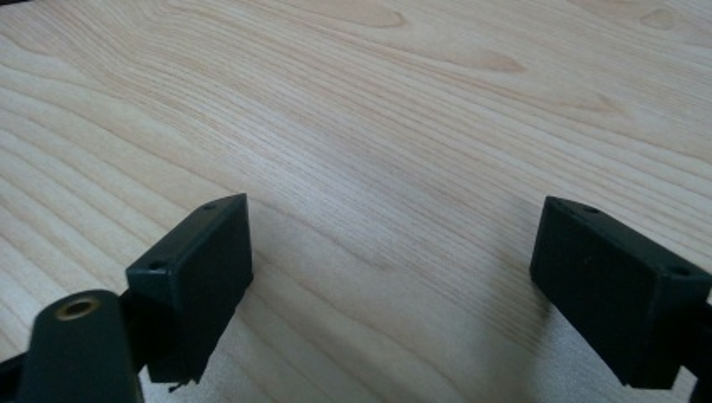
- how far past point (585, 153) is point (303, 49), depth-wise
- That's about 0.9 in.
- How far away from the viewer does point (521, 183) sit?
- I'd estimate 4.5 in.
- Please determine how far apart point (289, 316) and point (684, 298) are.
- Roughly 3.2 in.
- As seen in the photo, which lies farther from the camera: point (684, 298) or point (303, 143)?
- It would be point (303, 143).
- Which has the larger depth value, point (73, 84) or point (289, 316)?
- I think point (73, 84).
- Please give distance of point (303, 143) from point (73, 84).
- Somewhere around 3.6 in.
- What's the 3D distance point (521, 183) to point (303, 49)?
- roughly 3.7 in
